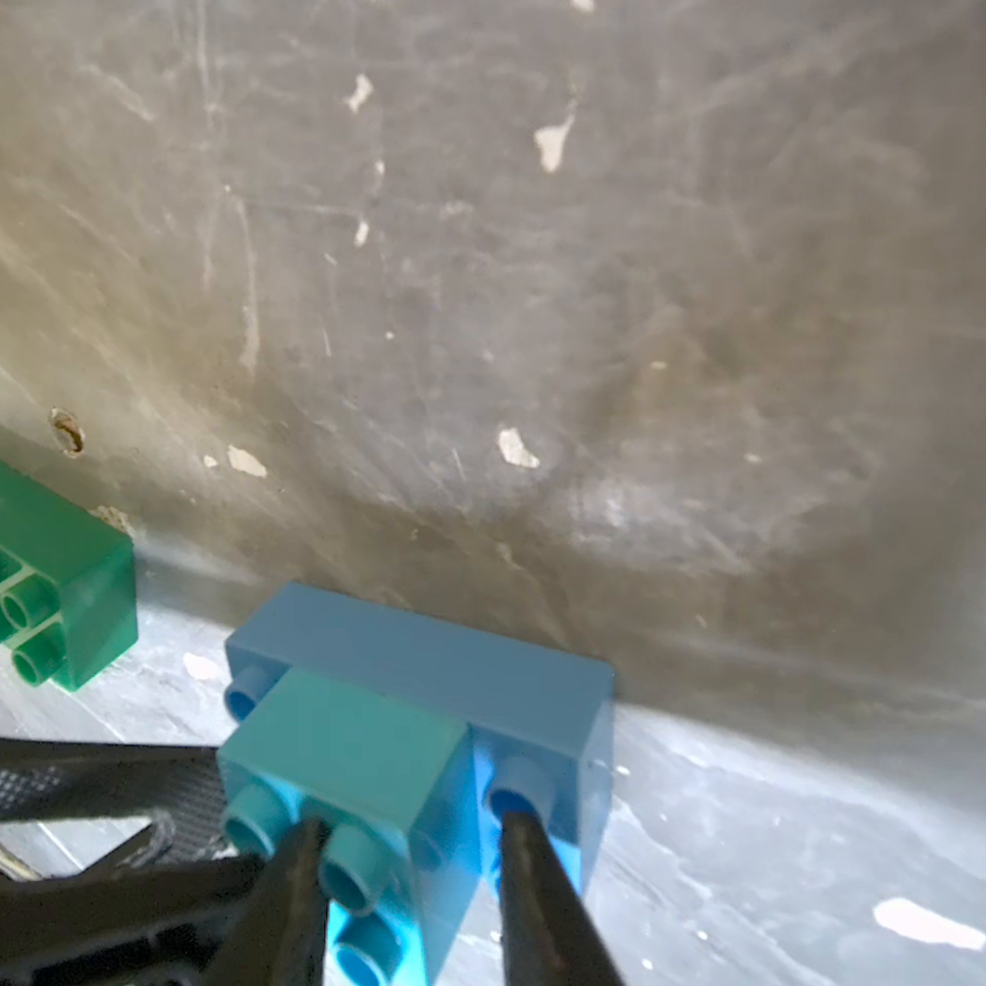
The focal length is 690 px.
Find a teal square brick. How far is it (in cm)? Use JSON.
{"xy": [333, 751], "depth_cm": 9.1}
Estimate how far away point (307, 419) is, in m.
0.102
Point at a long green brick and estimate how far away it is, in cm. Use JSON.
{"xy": [1, 552], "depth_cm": 14.0}
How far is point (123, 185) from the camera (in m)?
0.100
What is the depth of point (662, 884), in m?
0.107
